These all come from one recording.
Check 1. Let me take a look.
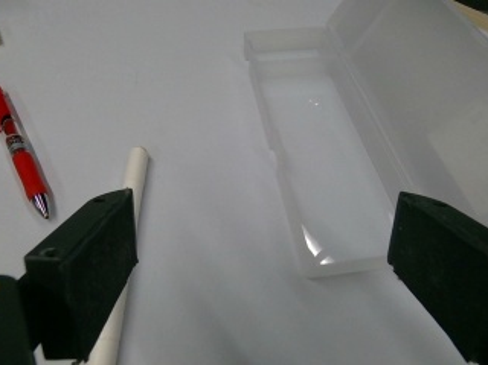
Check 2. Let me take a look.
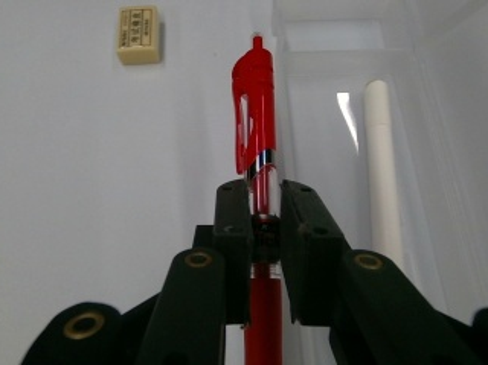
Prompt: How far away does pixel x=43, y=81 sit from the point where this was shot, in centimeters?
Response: approx. 18.9 cm

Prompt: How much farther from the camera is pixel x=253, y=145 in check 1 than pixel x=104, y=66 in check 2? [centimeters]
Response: 4.1 cm

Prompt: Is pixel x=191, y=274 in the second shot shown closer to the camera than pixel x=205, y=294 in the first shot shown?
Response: yes

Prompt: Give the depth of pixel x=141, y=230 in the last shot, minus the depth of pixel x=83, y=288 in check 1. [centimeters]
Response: 9.5 cm

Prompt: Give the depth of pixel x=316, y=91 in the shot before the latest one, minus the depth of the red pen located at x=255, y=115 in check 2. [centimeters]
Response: 17.0 cm

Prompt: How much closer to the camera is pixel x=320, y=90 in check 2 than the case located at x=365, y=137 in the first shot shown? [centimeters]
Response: 5.0 cm

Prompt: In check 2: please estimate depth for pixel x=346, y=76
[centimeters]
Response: approx. 19.4 cm

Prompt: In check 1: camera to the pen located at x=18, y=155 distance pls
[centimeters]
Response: approx. 20.9 cm

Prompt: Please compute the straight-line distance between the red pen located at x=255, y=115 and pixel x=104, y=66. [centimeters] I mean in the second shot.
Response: approx. 13.7 cm

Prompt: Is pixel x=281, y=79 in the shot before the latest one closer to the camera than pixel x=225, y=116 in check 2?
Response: no

